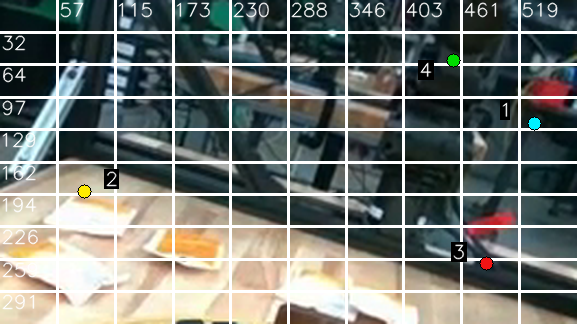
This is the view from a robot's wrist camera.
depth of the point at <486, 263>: 77.4 cm.
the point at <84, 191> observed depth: 69.9 cm.
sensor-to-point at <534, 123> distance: 396.2 cm.
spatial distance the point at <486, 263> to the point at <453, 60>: 21.7 cm.
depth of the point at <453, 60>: 70.2 cm.
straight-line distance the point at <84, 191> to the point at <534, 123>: 357.1 cm.
